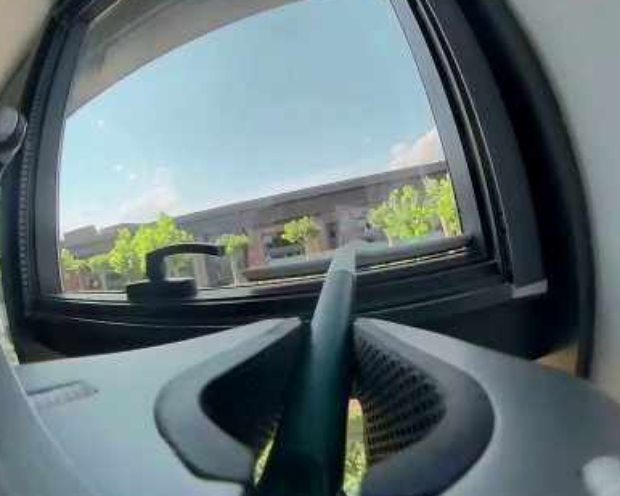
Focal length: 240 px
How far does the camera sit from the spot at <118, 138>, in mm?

458 mm

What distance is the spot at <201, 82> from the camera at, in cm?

38.6 cm

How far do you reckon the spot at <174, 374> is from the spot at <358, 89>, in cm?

39.4 cm

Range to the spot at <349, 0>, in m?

0.294 m

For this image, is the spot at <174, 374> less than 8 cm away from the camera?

yes

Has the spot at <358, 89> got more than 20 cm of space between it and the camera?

yes

